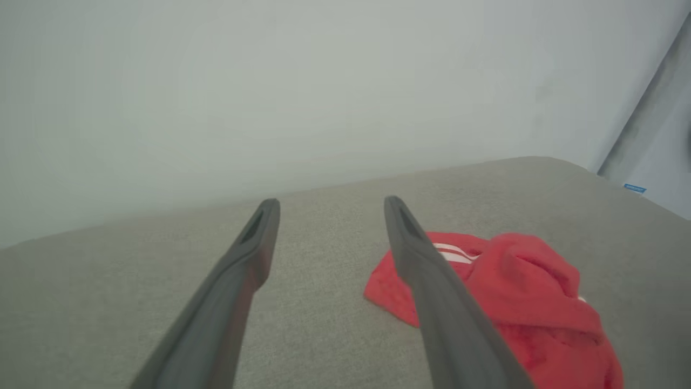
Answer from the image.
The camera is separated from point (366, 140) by 24in.
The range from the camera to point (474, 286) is 8in.
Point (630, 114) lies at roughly 36in from the camera.
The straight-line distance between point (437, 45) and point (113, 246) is 26in.
